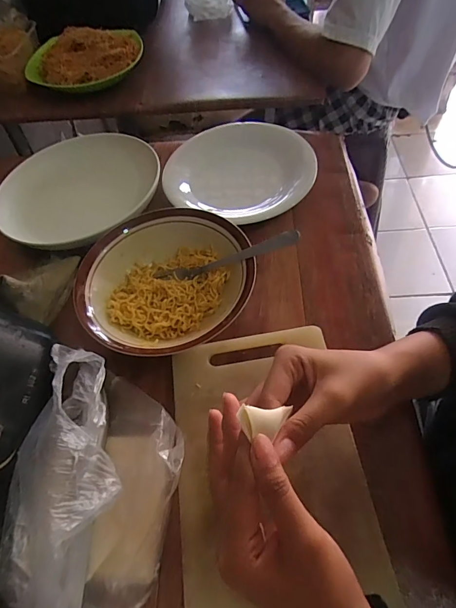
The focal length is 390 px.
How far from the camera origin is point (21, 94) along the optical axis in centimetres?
75.5

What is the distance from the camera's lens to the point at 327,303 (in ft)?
1.338

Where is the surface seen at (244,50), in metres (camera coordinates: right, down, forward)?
(0.034, -0.517, 0.790)

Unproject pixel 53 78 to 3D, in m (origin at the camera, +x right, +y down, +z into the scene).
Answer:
(-0.315, -0.407, 0.699)

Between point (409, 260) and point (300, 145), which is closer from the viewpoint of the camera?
point (300, 145)

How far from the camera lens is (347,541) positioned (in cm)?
28.5

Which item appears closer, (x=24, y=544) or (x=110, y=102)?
(x=24, y=544)

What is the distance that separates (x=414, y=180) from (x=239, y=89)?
4.070 ft

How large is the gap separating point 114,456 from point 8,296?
21.5cm

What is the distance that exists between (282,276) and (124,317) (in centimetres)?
17.4

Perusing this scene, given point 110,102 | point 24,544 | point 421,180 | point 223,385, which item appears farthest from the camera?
point 421,180

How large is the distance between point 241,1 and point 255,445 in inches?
37.50

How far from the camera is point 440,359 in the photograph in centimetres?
29.7

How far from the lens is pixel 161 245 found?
434mm

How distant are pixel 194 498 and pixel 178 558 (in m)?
0.042

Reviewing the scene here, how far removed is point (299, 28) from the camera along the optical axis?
0.741m

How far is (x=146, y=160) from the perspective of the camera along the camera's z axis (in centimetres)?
53.6

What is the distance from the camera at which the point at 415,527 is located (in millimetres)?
296

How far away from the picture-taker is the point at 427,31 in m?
0.784

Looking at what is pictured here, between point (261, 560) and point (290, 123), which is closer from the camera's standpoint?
point (261, 560)

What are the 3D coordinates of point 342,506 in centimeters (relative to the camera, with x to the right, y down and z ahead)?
(8.8, 15.6, 29.7)

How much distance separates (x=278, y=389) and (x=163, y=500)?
0.423ft

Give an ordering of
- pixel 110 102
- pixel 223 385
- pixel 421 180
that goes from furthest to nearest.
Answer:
pixel 421 180, pixel 110 102, pixel 223 385
